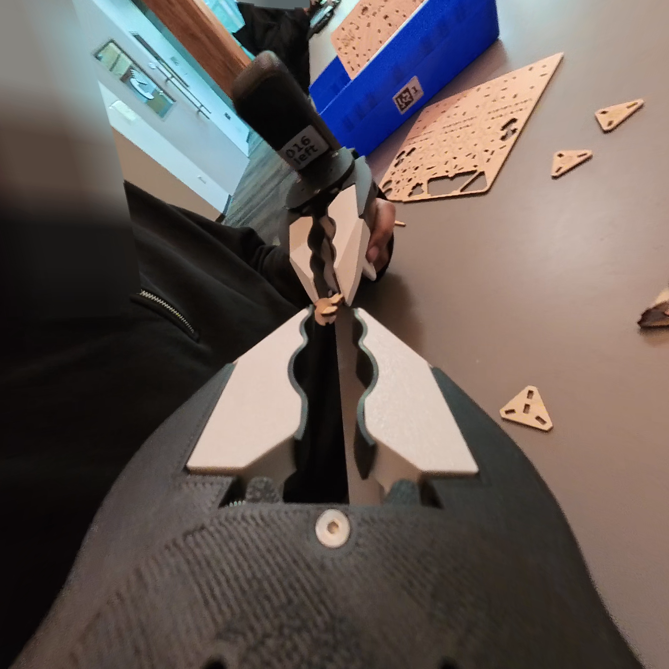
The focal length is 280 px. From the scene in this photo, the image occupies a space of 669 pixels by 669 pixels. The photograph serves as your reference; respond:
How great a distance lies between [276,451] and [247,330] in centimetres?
28.4

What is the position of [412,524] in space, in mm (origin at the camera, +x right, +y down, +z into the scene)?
(14, 34, 50)

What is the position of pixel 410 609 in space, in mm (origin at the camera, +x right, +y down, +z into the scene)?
(11, 40, 41)

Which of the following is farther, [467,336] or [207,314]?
[207,314]

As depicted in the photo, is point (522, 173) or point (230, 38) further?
point (230, 38)

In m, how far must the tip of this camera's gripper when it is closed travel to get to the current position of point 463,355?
0.140

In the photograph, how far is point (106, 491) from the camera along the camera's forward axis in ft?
0.656

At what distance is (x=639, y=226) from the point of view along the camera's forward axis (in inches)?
7.66

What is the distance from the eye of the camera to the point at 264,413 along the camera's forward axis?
3.02 inches

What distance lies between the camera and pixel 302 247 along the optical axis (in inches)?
8.70

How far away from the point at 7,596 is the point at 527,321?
0.368 meters

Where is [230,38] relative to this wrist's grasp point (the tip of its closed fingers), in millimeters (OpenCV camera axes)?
(-535, -1511, 1292)

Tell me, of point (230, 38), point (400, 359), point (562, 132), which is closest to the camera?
point (400, 359)

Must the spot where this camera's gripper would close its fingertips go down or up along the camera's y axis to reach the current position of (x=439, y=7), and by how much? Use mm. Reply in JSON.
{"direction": "up", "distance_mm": 405}

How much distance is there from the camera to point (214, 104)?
14.750ft

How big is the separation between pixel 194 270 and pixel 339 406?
0.228 metres

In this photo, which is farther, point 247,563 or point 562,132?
point 562,132

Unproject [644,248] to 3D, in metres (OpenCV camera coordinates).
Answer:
(0.207, -0.057, 0.187)

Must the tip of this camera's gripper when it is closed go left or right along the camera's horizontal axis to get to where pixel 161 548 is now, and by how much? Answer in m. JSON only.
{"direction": "left", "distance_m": 0.029}

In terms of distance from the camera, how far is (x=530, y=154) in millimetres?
279

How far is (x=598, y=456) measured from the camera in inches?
6.30

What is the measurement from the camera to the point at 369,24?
496 mm

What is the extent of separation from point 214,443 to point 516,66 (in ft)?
1.715

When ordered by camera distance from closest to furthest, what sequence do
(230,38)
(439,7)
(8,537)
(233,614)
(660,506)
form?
(233,614), (660,506), (8,537), (439,7), (230,38)

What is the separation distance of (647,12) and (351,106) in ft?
1.057

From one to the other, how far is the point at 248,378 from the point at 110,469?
20.0cm

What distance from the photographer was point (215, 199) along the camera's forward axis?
3966mm
